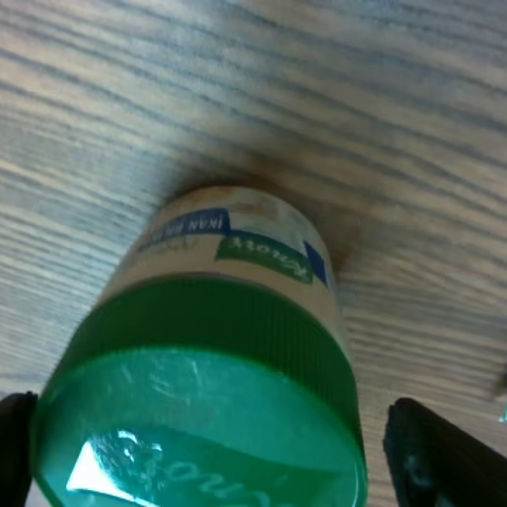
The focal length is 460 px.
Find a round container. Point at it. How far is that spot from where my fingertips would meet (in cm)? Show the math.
Where the fingertips would meet: pixel (214, 419), depth ≈ 9.5 cm
Round container: pixel (196, 414), depth ≈ 7.9 cm
Ahead = object depth − fingertip depth = 7.9 − 9.5 = -1.6 cm
Right of the fingertips ≈ -0.3 cm
Down from the fingertips ≈ -0.7 cm
Distance = √(ahead² + right² + down²) = √((-1.6)² + (-0.3)² + (-0.7)²) = 1.8 cm
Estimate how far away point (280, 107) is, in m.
0.14
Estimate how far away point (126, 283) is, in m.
0.10
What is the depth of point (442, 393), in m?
0.17
